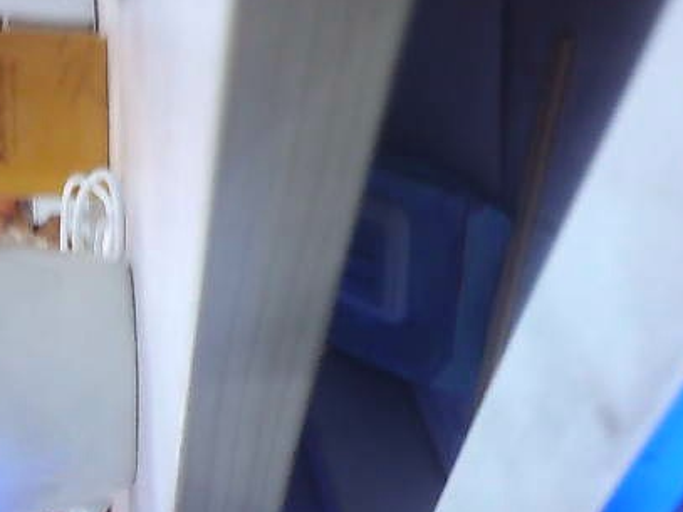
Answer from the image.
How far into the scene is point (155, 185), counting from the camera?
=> About 173mm
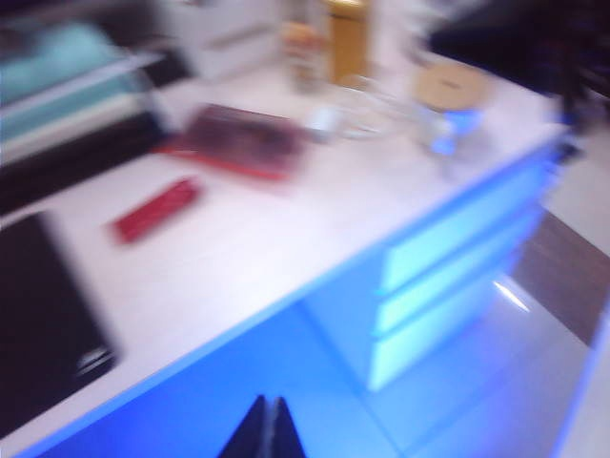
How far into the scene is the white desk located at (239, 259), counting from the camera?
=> About 529mm
